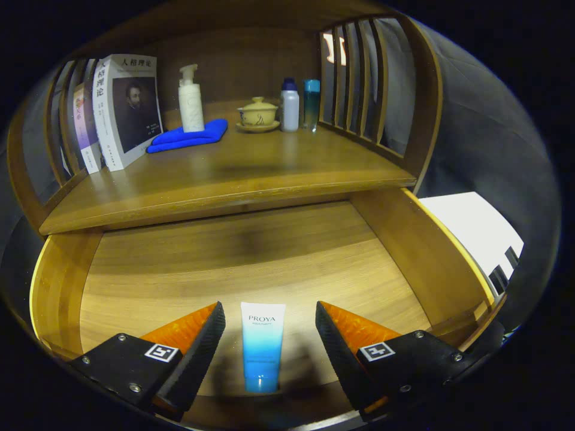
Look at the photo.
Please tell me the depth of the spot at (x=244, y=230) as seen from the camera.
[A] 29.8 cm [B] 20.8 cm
[A] 29.8 cm
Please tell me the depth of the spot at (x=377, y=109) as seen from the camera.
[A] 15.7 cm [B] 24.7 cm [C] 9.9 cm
[B] 24.7 cm
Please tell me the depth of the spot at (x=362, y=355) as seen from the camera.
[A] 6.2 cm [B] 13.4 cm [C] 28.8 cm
[A] 6.2 cm
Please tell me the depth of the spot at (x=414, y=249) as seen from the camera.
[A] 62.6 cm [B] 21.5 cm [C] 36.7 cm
[B] 21.5 cm
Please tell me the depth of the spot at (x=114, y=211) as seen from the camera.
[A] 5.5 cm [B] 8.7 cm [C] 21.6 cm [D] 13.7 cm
[D] 13.7 cm
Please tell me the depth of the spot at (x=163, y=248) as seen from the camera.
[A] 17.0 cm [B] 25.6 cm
[B] 25.6 cm
